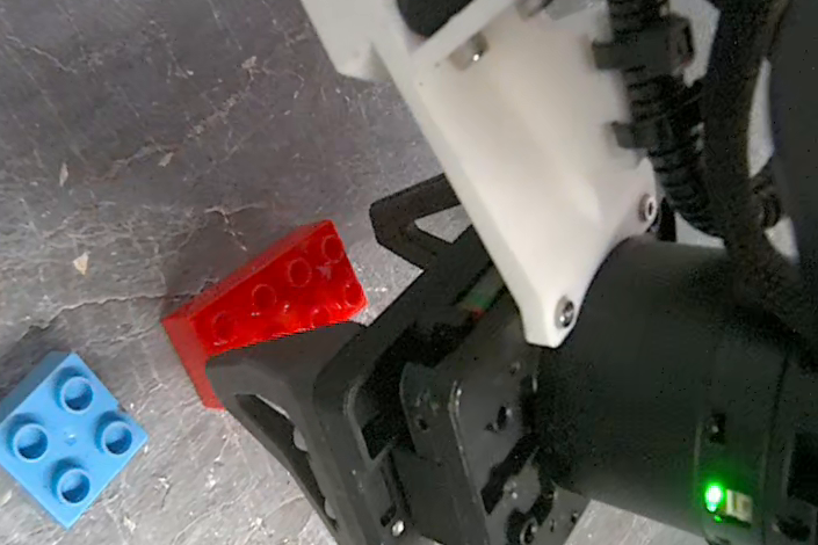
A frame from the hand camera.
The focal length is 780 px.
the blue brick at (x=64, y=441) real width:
3 cm
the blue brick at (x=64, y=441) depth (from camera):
20 cm
